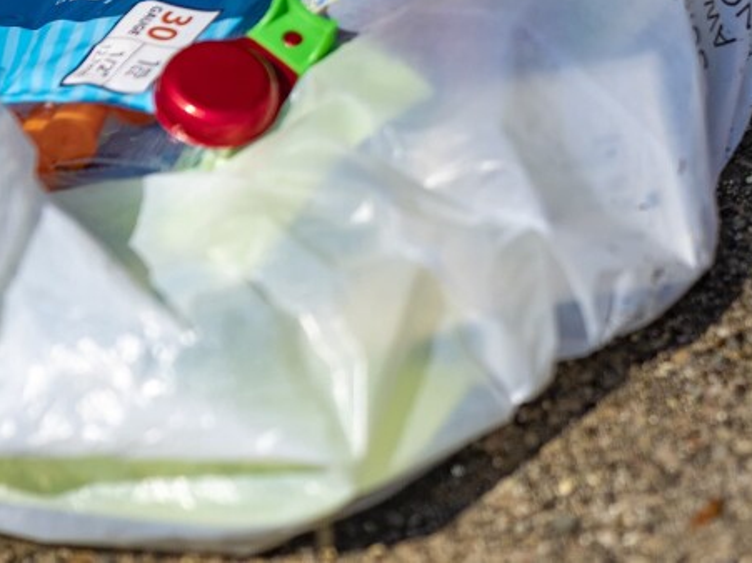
How far is the spot at <314, 390> from me, looking through this camera?
49.4 cm
What distance is there between the red plastic bottle cap at <219, 94> and the green plastic clip at <294, 32>?
2.9 cm
please estimate depth for the green plastic clip
54.1 cm
What's the range from the camera to the spot at <594, 195>?
52.3 cm
Compute the depth of the red plastic bottle cap at <219, 94> in camera coordinates.
52.1 cm
